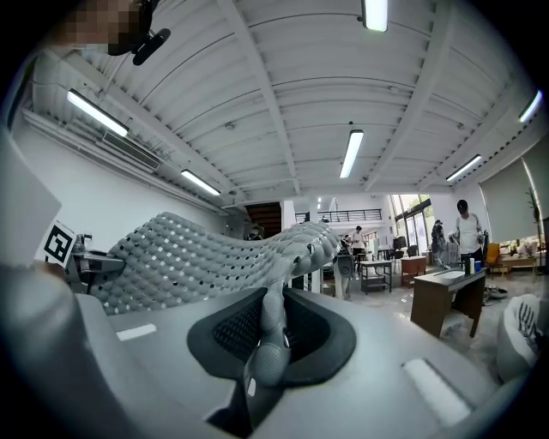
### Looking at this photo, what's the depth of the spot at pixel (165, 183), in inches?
91.7 inches

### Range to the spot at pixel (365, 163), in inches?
89.5 inches

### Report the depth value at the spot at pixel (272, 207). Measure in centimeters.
433.7 centimeters

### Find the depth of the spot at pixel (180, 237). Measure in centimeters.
31.0 centimeters

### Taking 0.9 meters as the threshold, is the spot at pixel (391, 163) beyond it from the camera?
yes

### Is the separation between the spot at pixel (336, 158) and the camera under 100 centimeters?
no

